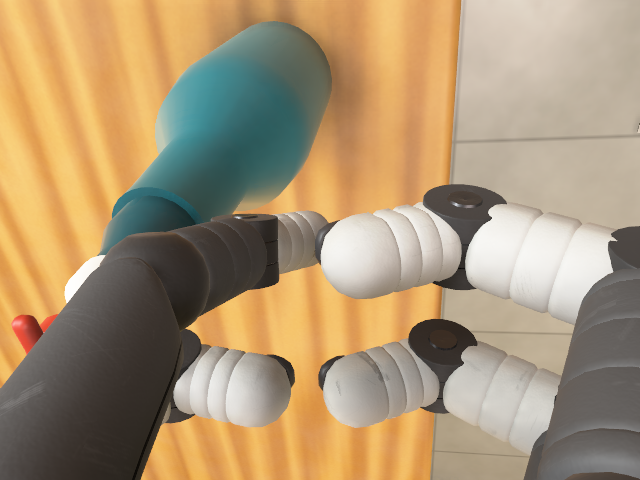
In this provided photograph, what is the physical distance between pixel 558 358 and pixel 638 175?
607 millimetres

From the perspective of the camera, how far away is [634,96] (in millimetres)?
1014

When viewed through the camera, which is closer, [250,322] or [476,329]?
[250,322]

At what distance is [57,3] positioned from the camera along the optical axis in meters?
0.315

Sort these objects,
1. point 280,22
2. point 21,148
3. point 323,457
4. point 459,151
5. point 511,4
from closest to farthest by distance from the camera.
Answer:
point 280,22
point 21,148
point 323,457
point 511,4
point 459,151

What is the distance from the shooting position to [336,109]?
0.329m

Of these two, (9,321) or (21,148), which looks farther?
(9,321)

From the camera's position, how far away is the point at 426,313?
0.417 meters

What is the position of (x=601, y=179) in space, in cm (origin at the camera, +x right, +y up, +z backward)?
(66.4, 14.3, -112.1)

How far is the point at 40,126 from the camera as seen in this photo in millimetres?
366

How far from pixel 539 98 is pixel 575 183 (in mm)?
237

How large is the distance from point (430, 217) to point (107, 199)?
1.197ft

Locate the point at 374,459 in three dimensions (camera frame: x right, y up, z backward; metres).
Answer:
(0.062, -0.251, -0.543)

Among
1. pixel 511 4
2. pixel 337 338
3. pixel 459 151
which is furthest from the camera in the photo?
pixel 459 151

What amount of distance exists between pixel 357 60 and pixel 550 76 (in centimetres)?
87.6

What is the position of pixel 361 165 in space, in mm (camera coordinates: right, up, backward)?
(31, 55, -349)

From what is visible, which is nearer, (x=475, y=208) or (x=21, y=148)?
(x=475, y=208)

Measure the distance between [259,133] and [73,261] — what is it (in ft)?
1.036

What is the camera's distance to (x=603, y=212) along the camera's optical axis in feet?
3.821

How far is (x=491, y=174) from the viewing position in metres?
1.149

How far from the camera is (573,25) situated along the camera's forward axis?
957 millimetres

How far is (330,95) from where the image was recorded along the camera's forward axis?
1.065 ft
